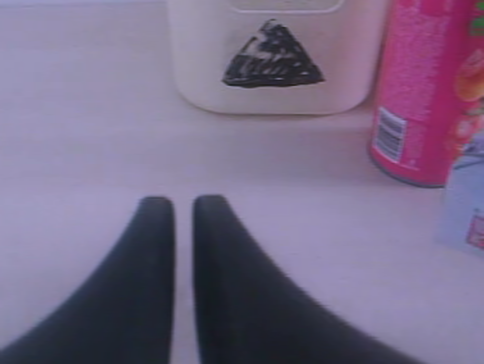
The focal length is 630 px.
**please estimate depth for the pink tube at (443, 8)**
356mm

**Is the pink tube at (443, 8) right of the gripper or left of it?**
right

